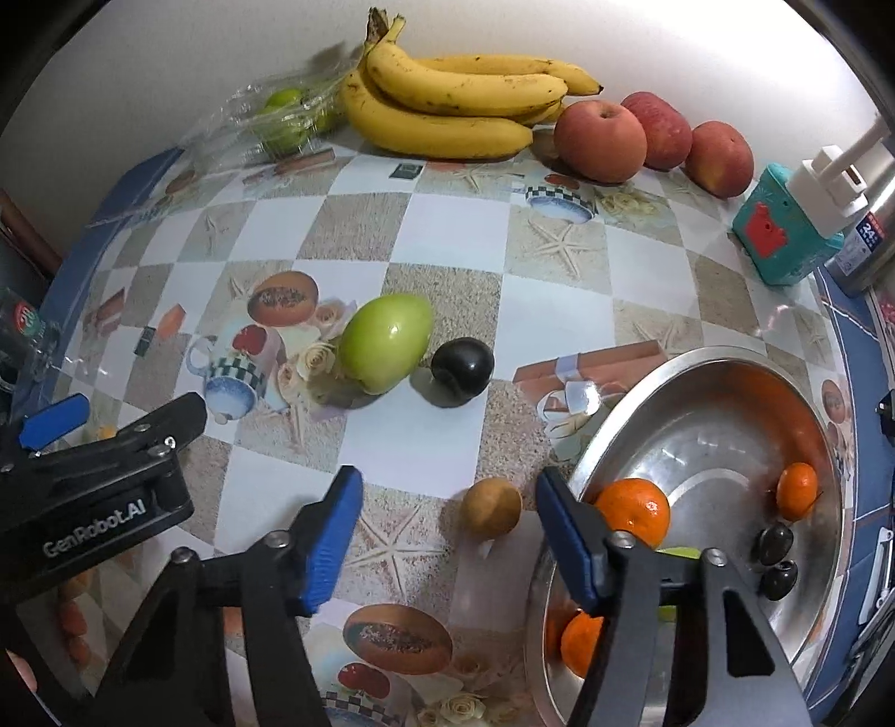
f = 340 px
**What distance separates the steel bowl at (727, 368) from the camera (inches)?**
About 5.4in.

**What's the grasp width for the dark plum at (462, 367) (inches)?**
About 1.1in.

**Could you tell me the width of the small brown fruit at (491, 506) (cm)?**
About 2.7cm.

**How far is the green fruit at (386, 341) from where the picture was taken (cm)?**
About 14.3cm.

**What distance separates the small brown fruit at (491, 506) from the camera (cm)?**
About 13.1cm.

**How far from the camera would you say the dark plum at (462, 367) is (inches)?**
About 5.9in.

